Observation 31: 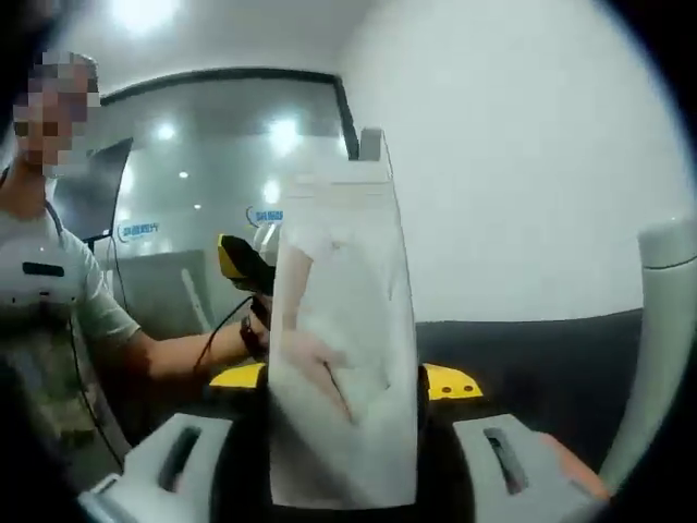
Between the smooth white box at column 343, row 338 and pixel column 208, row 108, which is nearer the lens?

The smooth white box at column 343, row 338.

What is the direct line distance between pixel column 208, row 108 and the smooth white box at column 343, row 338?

Somewhere around 1381 mm.

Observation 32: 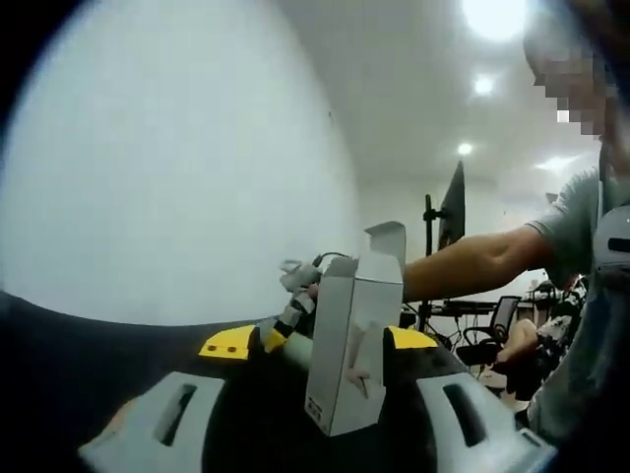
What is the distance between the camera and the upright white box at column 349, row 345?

The camera is 182 mm from the upright white box at column 349, row 345.

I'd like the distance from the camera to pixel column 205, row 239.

Maybe 538 mm.

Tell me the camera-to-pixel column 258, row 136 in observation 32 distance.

I'd estimate 749 mm.

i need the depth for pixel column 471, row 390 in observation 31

Maybe 72 mm.

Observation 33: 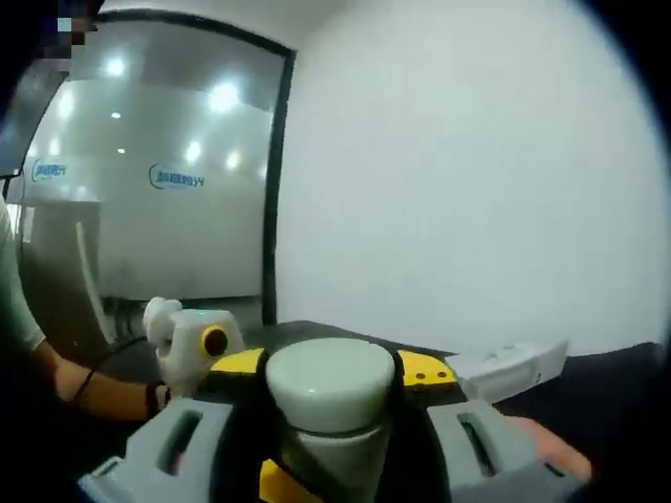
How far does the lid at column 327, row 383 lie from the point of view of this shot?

Its depth is about 74 mm.

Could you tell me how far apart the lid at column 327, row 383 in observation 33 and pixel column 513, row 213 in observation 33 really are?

Around 488 mm.

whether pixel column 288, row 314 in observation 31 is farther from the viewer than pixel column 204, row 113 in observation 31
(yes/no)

No.

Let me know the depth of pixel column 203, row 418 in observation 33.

Roughly 44 mm.

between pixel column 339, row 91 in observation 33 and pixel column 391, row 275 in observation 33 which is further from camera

It's pixel column 339, row 91 in observation 33.

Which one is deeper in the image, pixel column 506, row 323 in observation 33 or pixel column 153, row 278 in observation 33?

I'd go with pixel column 153, row 278 in observation 33.

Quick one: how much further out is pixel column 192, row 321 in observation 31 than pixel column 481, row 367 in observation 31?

By about 452 mm.

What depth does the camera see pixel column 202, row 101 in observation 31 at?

The depth is 863 mm.

